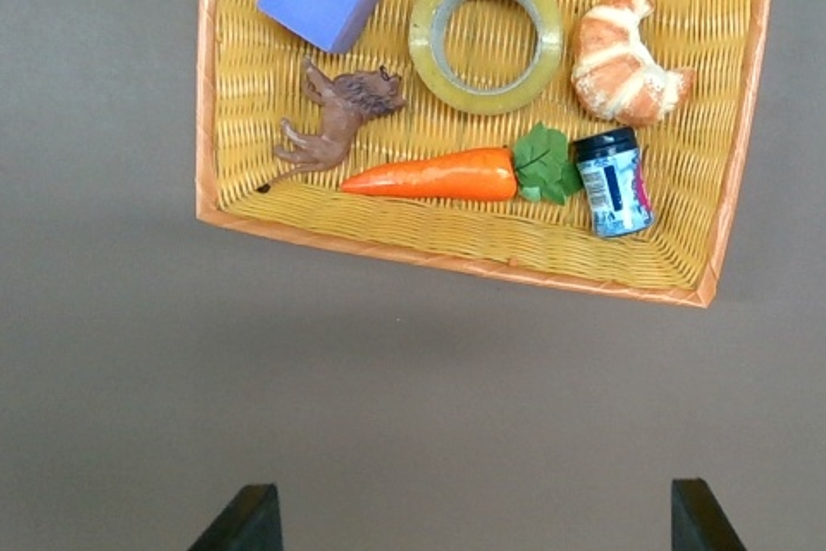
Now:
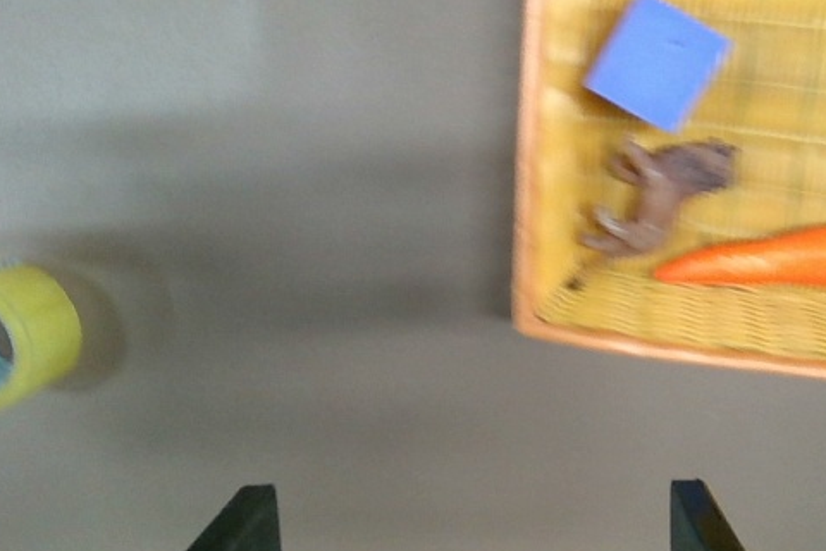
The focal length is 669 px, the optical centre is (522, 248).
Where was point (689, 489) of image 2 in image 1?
on the gripper
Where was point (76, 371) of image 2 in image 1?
out of view
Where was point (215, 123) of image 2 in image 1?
out of view
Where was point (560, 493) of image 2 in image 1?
[264, 389]
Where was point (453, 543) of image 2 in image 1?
[167, 437]
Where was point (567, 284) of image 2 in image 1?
[256, 188]
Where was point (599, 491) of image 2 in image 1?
[299, 388]
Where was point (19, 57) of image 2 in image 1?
out of view
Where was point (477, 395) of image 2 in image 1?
[190, 294]
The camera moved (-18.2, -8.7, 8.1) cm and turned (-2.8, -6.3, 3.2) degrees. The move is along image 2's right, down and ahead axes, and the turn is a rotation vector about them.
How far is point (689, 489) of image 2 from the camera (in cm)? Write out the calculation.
Match in image 1: it moves with the camera, so can't triangulate
Depth by eye ≈ 14.2 cm
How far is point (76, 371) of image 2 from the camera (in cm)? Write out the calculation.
Match in image 1: out of view, so can't triangulate
Depth by eye ≈ 55.3 cm
